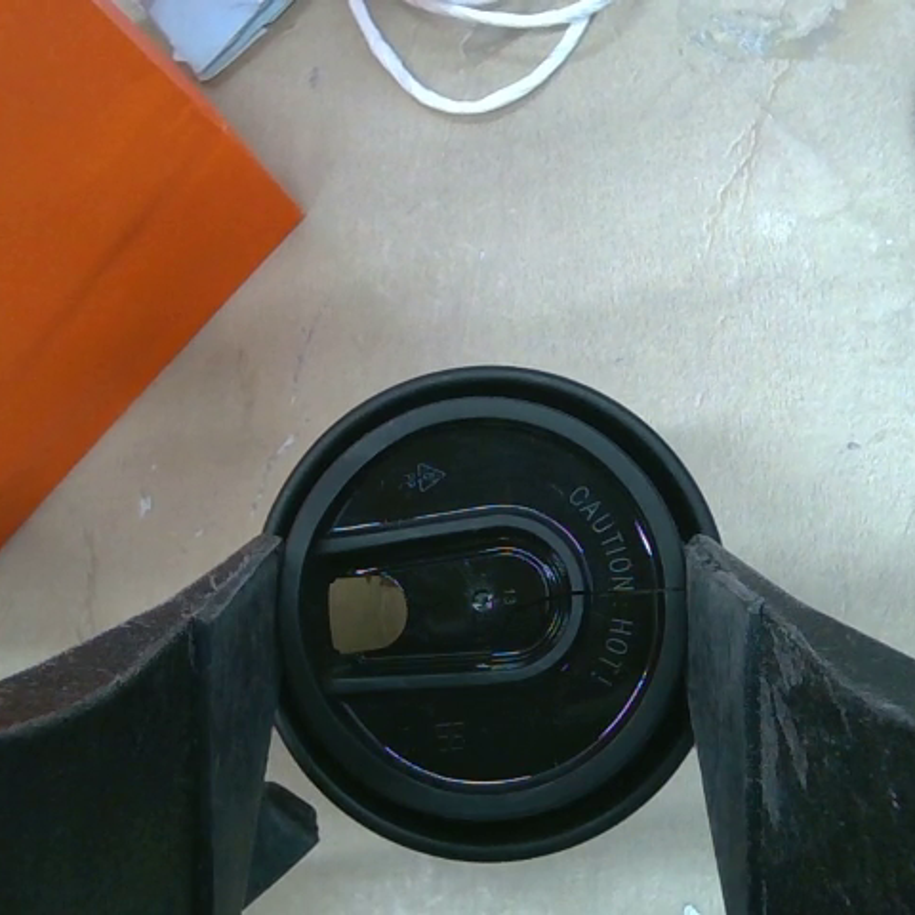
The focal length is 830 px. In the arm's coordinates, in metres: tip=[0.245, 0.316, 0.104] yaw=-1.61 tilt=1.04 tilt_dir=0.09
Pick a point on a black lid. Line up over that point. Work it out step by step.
Black lid: at (487, 515)
Spot straight below the gripper: (484, 555)
Gap right in the image ~ 0.002 m
Gap up in the image ~ 0.007 m
Image right, in the arm's axes = (cos(yaw), sin(yaw)) = (cos(-1.61), sin(-1.61)) = (-0.039, -0.999)
Image up, in the arm's axes = (-sin(yaw), cos(yaw)) = (0.999, -0.039)
Move = gap right * image right + gap up * image up = 0.002 * (-0.039, -0.999) + 0.007 * (0.999, -0.039) = (0.007, -0.002) m
New position = tip + move = (0.245, 0.316) + (0.007, -0.002) = (0.252, 0.314) m
Distance to move = sqrt(0.007**2 + (-0.002)**2) = 0.007 m
Already lined up (within 0.02 m)? 0.007 < 0.02, so yes
